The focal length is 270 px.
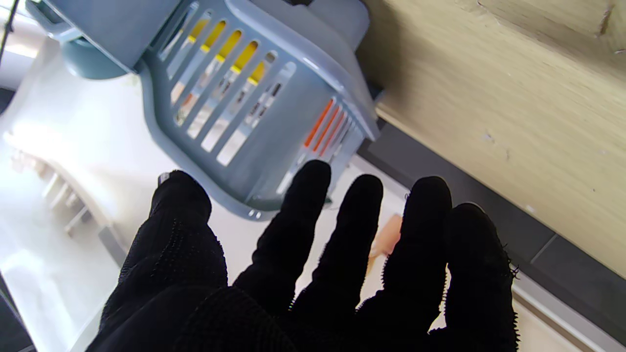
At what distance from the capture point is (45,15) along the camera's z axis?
1.017 feet

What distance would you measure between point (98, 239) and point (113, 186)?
177 millimetres

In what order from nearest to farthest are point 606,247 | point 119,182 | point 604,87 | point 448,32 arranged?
1. point 604,87
2. point 448,32
3. point 606,247
4. point 119,182

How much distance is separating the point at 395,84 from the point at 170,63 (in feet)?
0.84

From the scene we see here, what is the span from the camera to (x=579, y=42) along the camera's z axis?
0.12 m

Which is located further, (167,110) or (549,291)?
(549,291)

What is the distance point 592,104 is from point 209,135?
259mm

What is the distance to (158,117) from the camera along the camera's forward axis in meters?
0.24

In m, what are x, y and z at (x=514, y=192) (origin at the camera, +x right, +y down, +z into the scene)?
(0.322, 0.018, 0.408)

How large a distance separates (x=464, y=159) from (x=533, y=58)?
0.989 feet

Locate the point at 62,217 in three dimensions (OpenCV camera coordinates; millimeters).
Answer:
(-818, 124, 895)

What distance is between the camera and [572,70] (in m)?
0.14

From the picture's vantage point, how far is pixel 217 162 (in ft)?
0.72

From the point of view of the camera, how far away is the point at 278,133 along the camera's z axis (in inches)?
8.56

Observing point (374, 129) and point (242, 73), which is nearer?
point (242, 73)

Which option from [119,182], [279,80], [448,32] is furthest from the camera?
[119,182]

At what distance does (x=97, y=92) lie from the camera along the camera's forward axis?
86.4cm

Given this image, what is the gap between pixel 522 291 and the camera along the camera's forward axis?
19.11 inches

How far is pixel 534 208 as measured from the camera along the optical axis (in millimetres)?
408

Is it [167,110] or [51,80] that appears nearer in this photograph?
[167,110]

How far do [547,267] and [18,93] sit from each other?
160.9 centimetres

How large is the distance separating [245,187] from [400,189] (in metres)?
0.45

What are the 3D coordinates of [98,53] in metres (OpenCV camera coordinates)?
(-0.235, -0.145, 0.301)
